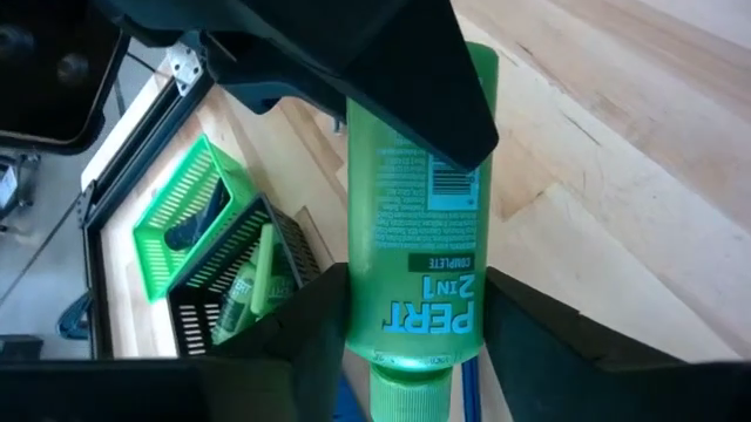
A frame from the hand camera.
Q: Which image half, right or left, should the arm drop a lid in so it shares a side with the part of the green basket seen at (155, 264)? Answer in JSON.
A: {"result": "left"}
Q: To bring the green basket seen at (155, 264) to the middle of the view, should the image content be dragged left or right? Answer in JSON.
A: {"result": "right"}
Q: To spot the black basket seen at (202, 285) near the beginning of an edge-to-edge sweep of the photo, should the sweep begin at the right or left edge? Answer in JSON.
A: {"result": "left"}
